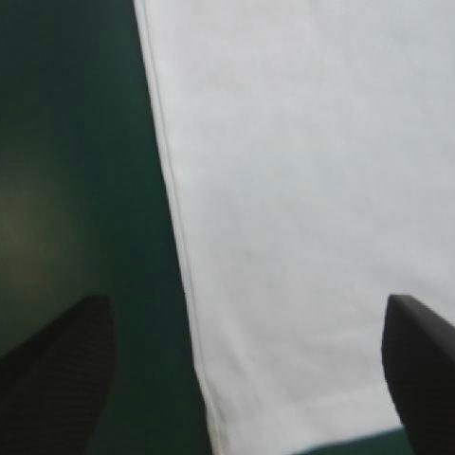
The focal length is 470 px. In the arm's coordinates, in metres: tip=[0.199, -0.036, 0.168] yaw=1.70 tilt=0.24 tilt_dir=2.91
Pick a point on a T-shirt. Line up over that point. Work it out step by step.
T-shirt: at (356, 171)
Spot straight below the gripper: (233, 249)
Offset right in the image ≈ 0.057 m
Offset up in the image ≈ 0.033 m
Image right, in the arm's axes = (cos(yaw), sin(yaw)) = (cos(1.70), sin(1.70)) = (-0.129, 0.992)
Image up, in the arm's axes = (-sin(yaw), cos(yaw)) = (-0.992, -0.129)
Move = offset right · image right + offset up · image up = 0.057 · (-0.129, 0.992) + 0.033 · (-0.992, -0.129) = (-0.040, 0.052) m
Goal = tip + move = (0.199, -0.036) + (-0.040, 0.052) = (0.159, 0.016) m
Distance to move = √((-0.040)² + 0.052²) = 0.066 m
Lined up to begin with (within 0.02 m)? 0.066 ≥ 0.02, so no
